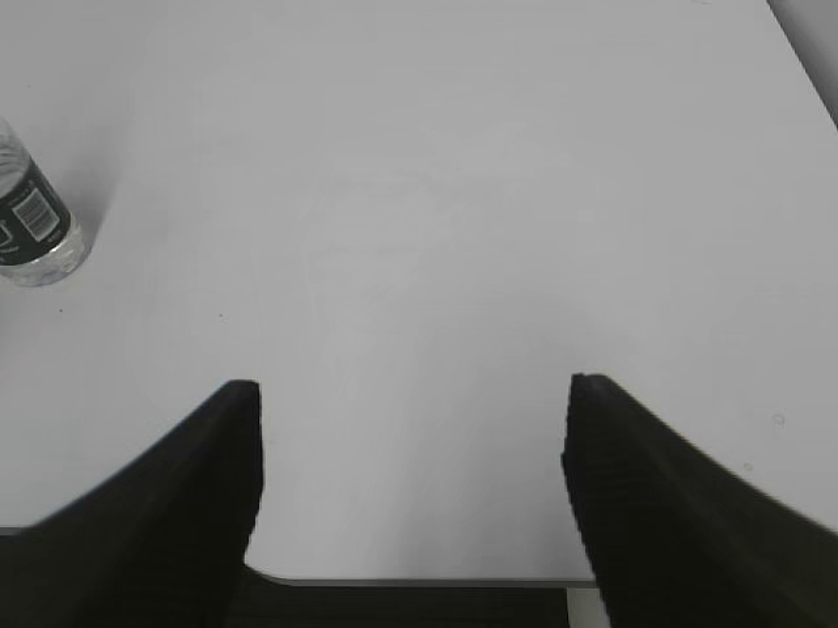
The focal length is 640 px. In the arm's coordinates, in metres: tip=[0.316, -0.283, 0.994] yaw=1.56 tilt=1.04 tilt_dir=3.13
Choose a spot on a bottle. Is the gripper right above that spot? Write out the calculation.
Bottle: at (42, 238)
Spot straight below the gripper: (409, 618)
Offset right in the picture: about -0.225 m
Offset up in the picture: about 0.213 m
Picture right, in the arm's axes = (cos(yaw), sin(yaw)) = (cos(1.56), sin(1.56)) = (0.011, 1.000)
Picture up, in the arm's axes = (-sin(yaw), cos(yaw)) = (-1.000, 0.011)
Move = offset right * picture right + offset up * picture up = -0.225 * (0.011, 1.000) + 0.213 * (-1.000, 0.011) = (-0.215, -0.223) m
Goal = tip + move = (0.316, -0.283) + (-0.215, -0.223) = (0.101, -0.506) m
Distance to move = sqrt((-0.215)^2 + (-0.223)^2) = 0.310 m
Lined up (within 0.02 m)? 0.310 >= 0.02, so no
